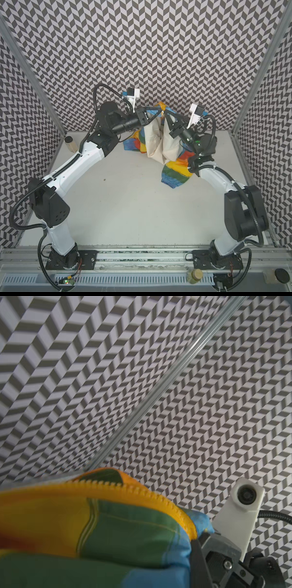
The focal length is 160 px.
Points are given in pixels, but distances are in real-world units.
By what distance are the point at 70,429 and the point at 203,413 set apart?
430 mm

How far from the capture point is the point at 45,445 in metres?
0.527

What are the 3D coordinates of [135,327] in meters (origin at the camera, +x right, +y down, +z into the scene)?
(-0.015, -0.241, 0.404)

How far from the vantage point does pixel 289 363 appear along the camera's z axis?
45.7cm

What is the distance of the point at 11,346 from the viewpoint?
32.0 cm

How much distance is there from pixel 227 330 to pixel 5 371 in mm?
600

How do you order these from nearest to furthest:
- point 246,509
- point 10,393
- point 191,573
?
point 191,573 → point 246,509 → point 10,393

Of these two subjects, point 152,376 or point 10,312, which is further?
point 152,376

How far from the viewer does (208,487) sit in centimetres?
57.8

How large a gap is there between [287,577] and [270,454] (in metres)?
0.425

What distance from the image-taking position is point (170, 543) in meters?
0.076

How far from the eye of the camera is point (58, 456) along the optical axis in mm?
600

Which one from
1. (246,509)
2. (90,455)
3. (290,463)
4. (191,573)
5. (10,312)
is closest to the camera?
(191,573)

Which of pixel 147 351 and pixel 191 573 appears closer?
pixel 191 573

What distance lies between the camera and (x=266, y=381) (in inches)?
19.21

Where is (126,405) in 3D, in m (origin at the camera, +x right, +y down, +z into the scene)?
(-0.060, -0.117, 0.618)

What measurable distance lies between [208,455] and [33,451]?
529 millimetres

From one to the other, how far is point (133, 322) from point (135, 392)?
22.0 cm

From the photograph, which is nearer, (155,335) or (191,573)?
(191,573)

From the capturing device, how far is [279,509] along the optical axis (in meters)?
0.469

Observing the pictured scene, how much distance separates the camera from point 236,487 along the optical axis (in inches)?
7.61

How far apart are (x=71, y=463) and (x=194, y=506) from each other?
487 millimetres

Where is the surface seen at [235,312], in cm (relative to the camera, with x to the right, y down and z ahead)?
(30.2, -41.1, 53.1)
